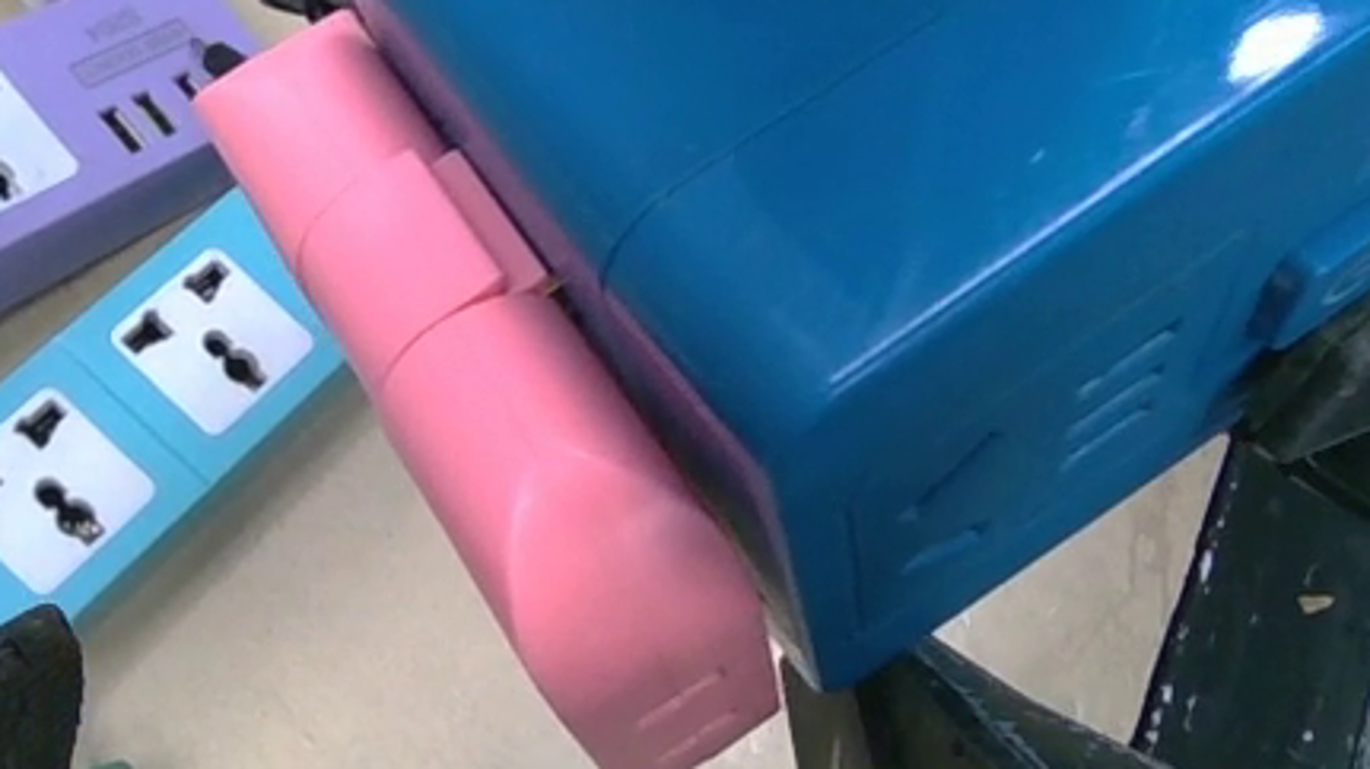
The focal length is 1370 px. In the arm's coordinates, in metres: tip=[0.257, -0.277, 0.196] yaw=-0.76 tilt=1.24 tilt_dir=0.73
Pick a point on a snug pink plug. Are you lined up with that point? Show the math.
Snug pink plug: pixel (494, 414)
Spot straight below the gripper: (453, 617)
Offset right in the image ~ -0.010 m (measured parallel to the ground, though from here the point appears right of the landing spot)
Offset up in the image ~ -0.001 m
Image right, in the arm's axes = (cos(yaw), sin(yaw)) = (cos(-0.76), sin(-0.76)) = (0.725, -0.689)
Image up, in the arm's axes = (-sin(yaw), cos(yaw)) = (0.689, 0.725)
Move = offset right * image right + offset up * image up = -0.010 * (0.725, -0.689) + (-0.001) * (0.689, 0.725) = (-0.008, 0.006) m
New position = tip + move = (0.257, -0.277) + (-0.008, 0.006) = (0.249, -0.271) m
Length of the move = sqrt((-0.008)**2 + 0.006**2) = 0.010 m
Lined up (within 0.02 m)? 0.010 < 0.02, so yes
